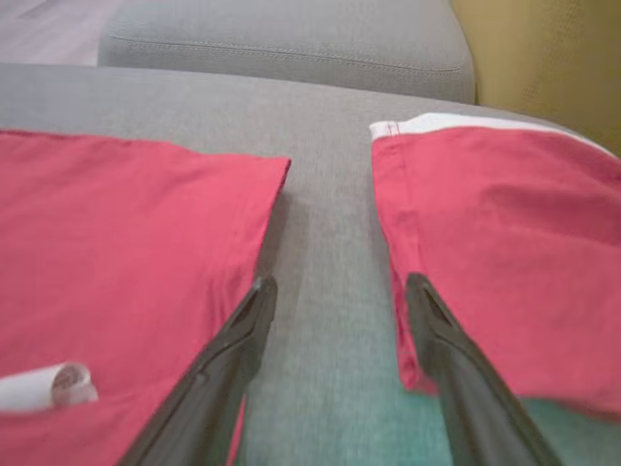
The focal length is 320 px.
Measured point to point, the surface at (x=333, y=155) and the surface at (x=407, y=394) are 154 millimeters apart.
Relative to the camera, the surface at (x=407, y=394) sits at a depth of 124 millimeters.
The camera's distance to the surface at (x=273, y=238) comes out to 170 millimeters.
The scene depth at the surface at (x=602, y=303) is 123 millimeters.
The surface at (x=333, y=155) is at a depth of 219 millimeters.
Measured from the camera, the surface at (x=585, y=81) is 348 millimeters away.
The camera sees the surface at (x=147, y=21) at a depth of 452 millimeters.
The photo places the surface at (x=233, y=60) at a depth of 437 millimeters.
